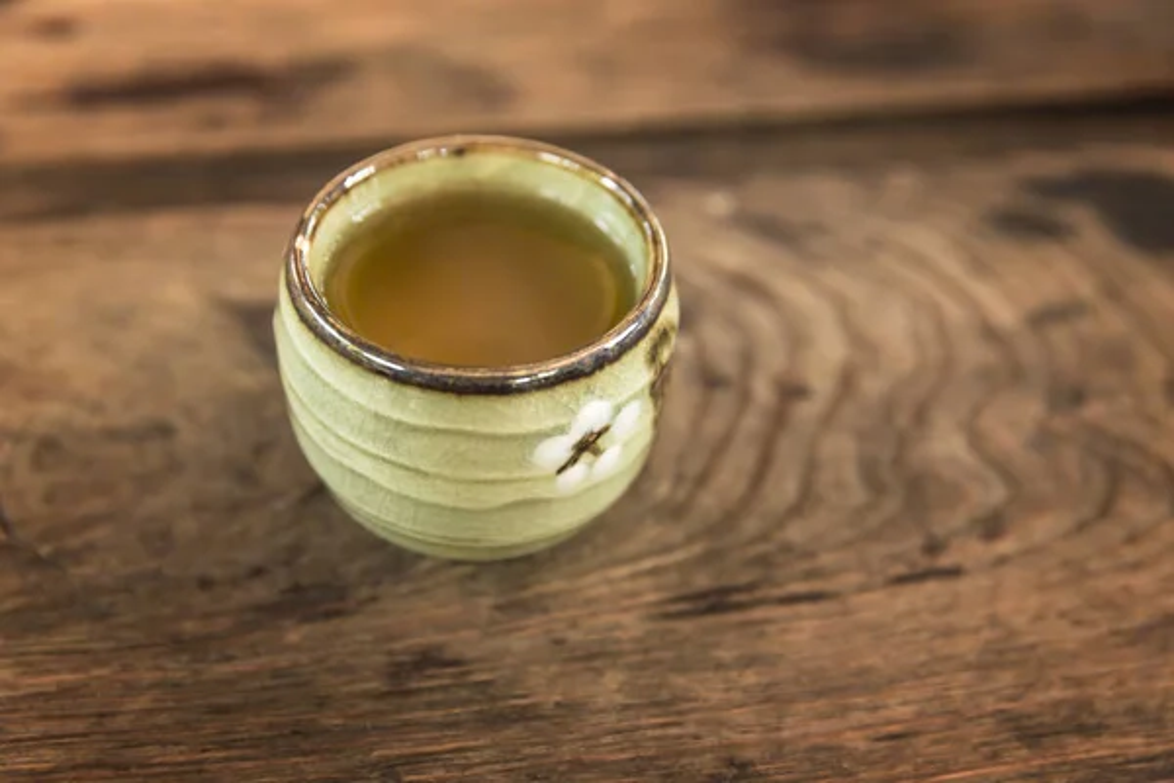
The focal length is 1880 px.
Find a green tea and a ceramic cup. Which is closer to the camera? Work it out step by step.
Green tea: at (478, 278), depth ≈ 37.2 cm
Ceramic cup: at (474, 415), depth ≈ 31.2 cm
Depths: 31.2 < 37.2
Closer: ceramic cup
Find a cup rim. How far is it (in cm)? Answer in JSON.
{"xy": [490, 374], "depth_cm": 30.9}
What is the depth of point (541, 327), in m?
0.370
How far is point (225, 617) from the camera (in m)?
0.345
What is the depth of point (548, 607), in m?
0.353
